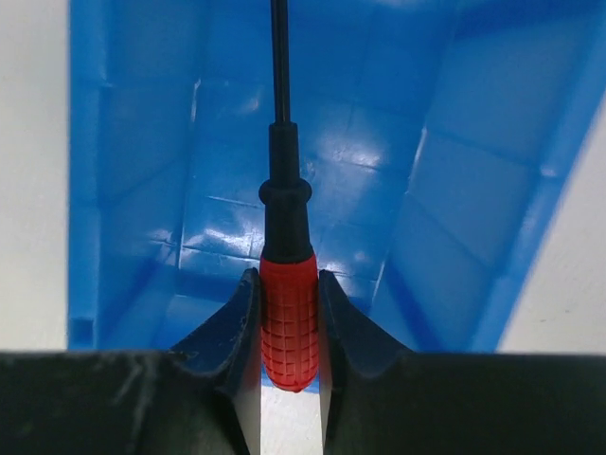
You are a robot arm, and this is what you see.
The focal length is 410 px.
Check whether the distance from the camera to the spot at pixel (31, 310) exceeds 7 inches.
Answer: Yes.
Give the pixel coordinates of a red handle. If something is missing from the image, reply "None".
Answer: (289, 322)
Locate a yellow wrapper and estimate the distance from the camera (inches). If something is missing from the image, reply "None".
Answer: None
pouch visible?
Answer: No.
